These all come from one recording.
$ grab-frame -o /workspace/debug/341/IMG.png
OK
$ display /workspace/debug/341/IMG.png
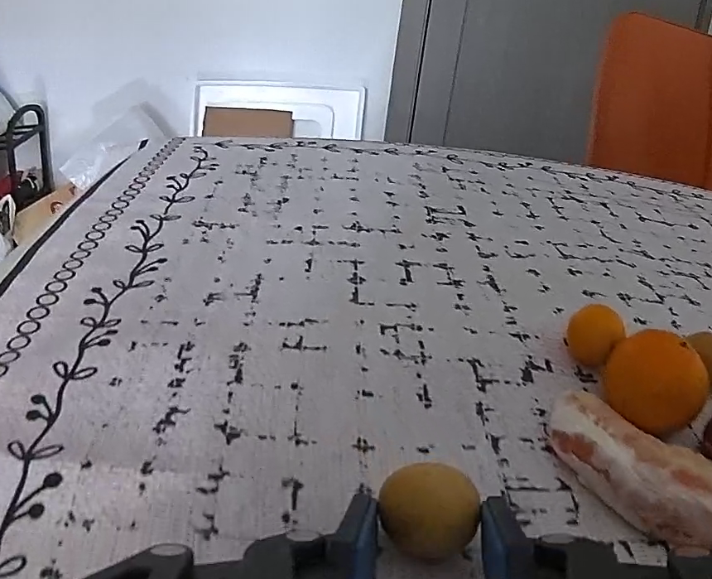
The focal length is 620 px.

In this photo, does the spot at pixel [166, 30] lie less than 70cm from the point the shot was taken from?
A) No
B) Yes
A)
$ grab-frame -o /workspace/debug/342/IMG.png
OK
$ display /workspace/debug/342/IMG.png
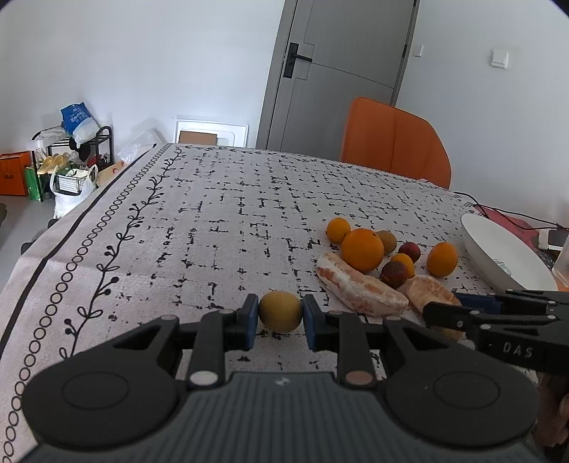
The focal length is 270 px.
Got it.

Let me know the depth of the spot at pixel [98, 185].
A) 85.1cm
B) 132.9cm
B)
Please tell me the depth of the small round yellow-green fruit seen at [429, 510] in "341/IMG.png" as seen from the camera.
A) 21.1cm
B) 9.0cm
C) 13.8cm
C)
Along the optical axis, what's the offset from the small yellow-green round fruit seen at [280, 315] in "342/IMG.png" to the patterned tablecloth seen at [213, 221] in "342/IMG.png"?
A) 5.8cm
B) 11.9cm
B)
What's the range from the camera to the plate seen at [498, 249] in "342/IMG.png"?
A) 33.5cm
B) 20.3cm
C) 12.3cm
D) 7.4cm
A)
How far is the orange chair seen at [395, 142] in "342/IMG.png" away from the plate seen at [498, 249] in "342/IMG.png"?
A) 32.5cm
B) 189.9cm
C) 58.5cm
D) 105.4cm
C)
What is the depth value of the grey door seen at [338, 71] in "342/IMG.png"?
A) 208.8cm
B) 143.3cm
B)
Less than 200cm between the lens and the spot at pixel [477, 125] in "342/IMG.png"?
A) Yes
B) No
A)
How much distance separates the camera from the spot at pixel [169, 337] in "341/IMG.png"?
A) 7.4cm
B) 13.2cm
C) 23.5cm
C)
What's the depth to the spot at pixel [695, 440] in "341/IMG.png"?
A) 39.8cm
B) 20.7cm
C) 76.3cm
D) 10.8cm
B)
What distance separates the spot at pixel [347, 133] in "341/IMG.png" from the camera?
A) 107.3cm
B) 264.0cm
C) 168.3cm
C)
